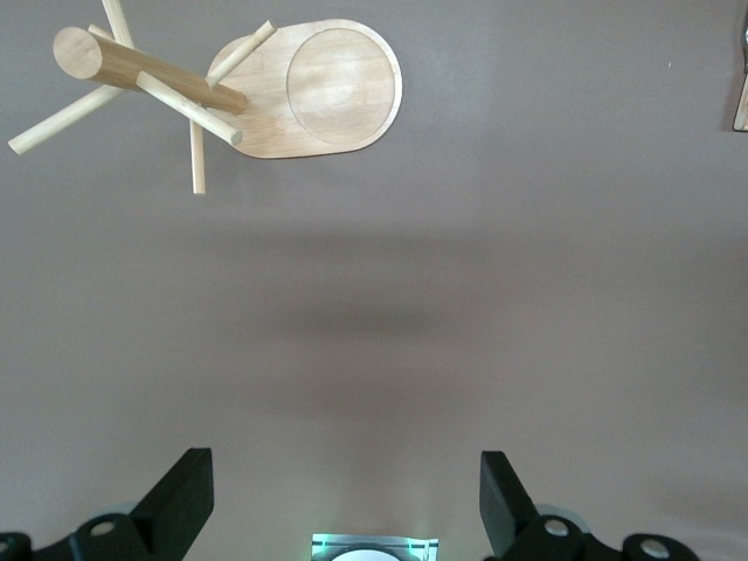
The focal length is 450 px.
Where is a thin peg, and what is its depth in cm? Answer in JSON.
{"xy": [149, 84], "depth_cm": 27.6}
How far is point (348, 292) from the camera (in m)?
0.582
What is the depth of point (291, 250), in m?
0.565
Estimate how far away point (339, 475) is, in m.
0.670
